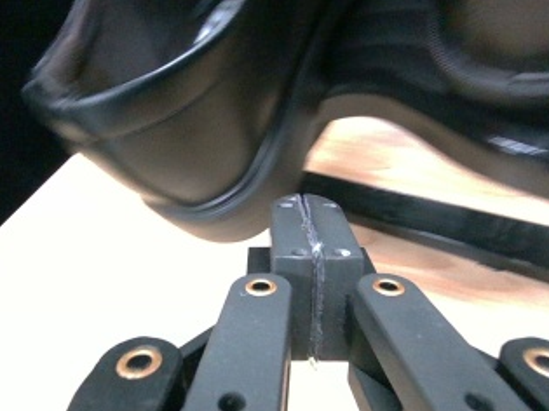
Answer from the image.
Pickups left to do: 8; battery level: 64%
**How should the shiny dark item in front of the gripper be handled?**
Grip it gently so the smooth surface doesn't get scratched.

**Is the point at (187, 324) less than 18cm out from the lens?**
No.

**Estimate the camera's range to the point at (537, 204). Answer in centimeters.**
Roughly 22.9cm from the viewpoint.

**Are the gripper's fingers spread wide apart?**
No, they are closed together.

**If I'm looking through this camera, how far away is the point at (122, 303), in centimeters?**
Roughly 30.4cm.

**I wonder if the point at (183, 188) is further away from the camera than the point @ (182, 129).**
Yes.

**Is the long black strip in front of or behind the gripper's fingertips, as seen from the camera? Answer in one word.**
Behind

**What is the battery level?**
The battery level is 64%.

